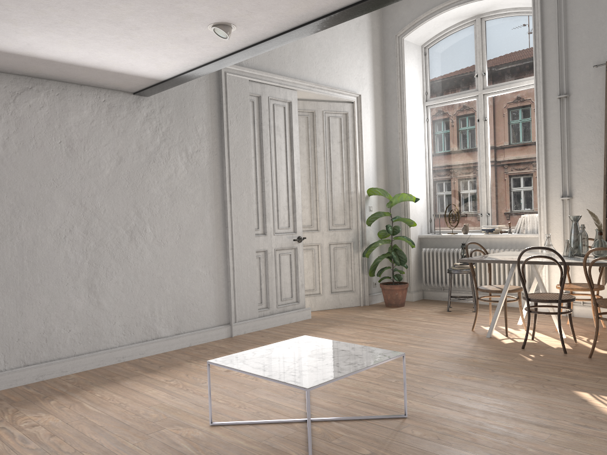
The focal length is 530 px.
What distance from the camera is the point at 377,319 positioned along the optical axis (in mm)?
6313

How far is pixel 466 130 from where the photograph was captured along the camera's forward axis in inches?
291

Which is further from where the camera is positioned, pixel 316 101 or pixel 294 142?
pixel 316 101

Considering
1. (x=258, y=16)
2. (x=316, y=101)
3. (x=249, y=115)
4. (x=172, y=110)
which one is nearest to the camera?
(x=258, y=16)

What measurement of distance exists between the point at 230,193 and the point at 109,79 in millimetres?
1754

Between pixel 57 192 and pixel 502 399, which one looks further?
pixel 57 192

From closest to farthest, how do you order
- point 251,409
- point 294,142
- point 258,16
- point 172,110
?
1. point 258,16
2. point 251,409
3. point 172,110
4. point 294,142

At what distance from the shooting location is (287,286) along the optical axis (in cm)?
633

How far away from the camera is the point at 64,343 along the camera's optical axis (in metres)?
4.42

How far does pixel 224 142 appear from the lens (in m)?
5.57

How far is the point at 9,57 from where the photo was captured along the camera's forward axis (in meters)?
3.74

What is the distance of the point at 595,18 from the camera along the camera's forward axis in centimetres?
573

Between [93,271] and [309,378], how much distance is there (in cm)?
267

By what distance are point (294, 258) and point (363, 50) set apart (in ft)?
10.4

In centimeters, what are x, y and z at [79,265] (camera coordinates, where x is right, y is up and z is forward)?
(-193, -28, 452)

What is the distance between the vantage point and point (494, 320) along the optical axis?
5.09 meters

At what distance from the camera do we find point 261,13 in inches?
123

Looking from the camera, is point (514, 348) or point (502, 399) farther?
point (514, 348)

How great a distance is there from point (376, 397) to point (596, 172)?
13.0ft

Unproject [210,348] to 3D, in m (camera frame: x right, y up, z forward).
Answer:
(-0.91, -1.14, 5.14)

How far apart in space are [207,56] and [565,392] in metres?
3.44

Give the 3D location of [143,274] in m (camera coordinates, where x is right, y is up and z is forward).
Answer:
(-1.50, -0.40, 4.95)

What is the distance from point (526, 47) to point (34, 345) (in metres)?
6.53
